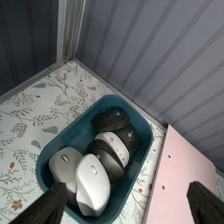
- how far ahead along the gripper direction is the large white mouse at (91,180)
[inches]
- 3.5 in.
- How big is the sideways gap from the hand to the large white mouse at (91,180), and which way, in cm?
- I'd say 5.8 cm to the left.
